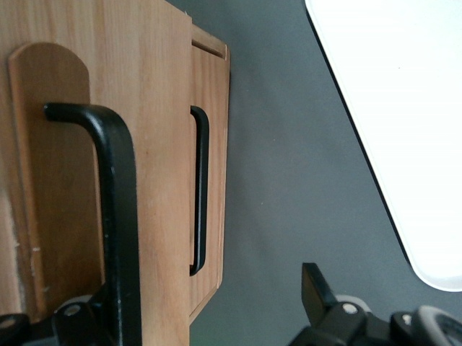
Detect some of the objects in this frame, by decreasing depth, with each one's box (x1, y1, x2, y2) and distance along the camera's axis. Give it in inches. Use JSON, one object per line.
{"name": "white tray", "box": [305, 0, 462, 291], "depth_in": 11.4}
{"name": "wooden cabinet", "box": [0, 0, 230, 345], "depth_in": 6.9}

